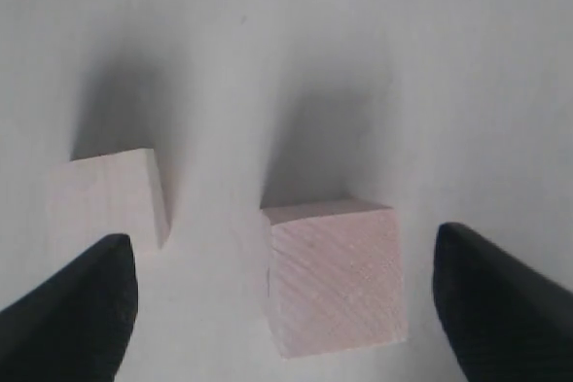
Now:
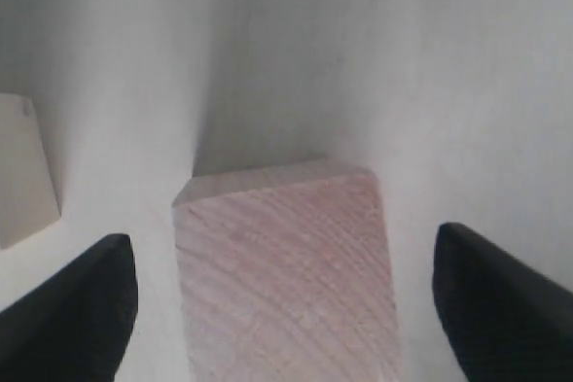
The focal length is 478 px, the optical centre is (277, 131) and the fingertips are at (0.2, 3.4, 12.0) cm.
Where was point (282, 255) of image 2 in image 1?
[337, 257]
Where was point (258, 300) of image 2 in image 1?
[322, 285]
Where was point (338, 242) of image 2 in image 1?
[370, 251]
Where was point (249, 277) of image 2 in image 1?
[317, 270]
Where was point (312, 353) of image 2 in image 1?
[353, 318]
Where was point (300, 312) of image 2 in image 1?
[347, 293]
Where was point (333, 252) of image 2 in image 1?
[367, 257]
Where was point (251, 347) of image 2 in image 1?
[317, 313]
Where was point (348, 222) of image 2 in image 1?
[377, 238]
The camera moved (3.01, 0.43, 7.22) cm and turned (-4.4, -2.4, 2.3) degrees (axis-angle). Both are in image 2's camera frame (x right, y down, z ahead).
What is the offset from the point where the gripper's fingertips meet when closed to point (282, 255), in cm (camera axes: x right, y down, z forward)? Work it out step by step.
Match in image 1: (337, 257)
Lens distortion: small
Without the rotation = (337, 257) rotated by (4.4, 2.4, -2.3) degrees = (361, 216)
Disparity in x = 361 - 282 = 79 px
Pixels from centre = 361 - 277 = 84 px
Depth = (focal length × move right - pixels from centre × move ahead) / disparity = (478 × 3.01 - 84 × 7.22) / 79 = (1438.78 - 606.48) / 79 = 832.3 / 79 = 10.5 cm
Right of the camera = (x - centre x) × depth / focal length = (282 - 277) × 10.5 / 478 = 0.1 cm
Down from the camera = (y - centre y) × depth / focal length = (255 - 131) × 10.5 / 478 = 2.7 cm
From the fingertips = (right, down, depth) - fingertips = (0.1, 2.7, 10.5) - (0.2, 3.4, 12.0) = (-0.1, -0.7, -1.5) cm
If I closed now, would that point be between the fingertips? maybe
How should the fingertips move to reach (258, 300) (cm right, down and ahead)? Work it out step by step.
Match in image 1: (322, 285)
Lens distortion: small
Without the rotation = (322, 285) rotated by (4.4, 2.4, -2.3) degrees = (346, 244)
Disparity in x = 346 - 258 = 88 px
Pixels from centre = 346 - 277 = 69 px
Depth = (focal length × move right - pixels from centre × move ahead) / disparity = (478 × 3.01 - 69 × 7.22) / 88 = (1438.78 - 498.18) / 88 = 940.6 / 88 = 10.7 cm
Right of the camera = (x - centre x) × depth / focal length = (258 - 277) × 10.7 / 478 = -0.4 cm
Down from the camera = (y - centre y) × depth / focal length = (300 - 131) × 10.7 / 478 = 3.8 cm
From the fingertips = (right, down, depth) - fingertips = (-0.4, 3.8, 10.7) - (0.2, 3.4, 12.0) = (-0.6, 0.4, -1.3) cm
If I closed now, would that point be between the fingertips? yes
